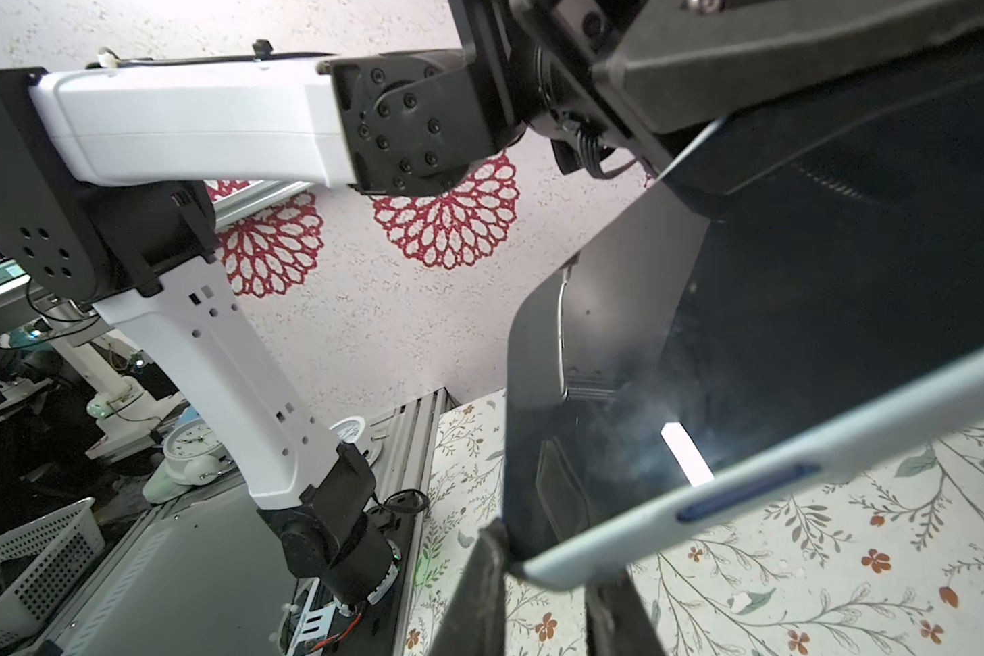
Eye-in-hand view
the phone seen at column 947, row 249 sideways distance from gripper = 5.2 cm right
gripper-frame vertical shift to the phone seen at column 947, row 249 = 6.7 cm up
